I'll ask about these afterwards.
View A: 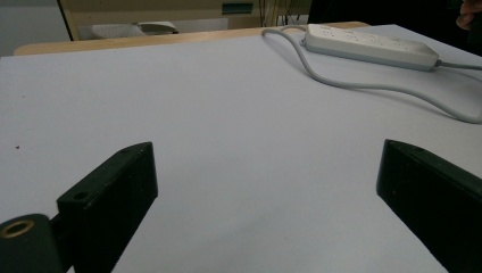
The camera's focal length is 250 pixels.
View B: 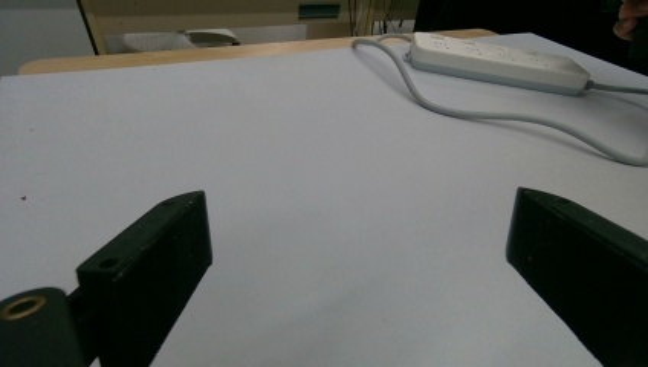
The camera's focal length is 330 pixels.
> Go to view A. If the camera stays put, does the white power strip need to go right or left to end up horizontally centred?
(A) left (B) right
A
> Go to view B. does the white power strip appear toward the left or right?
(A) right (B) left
A
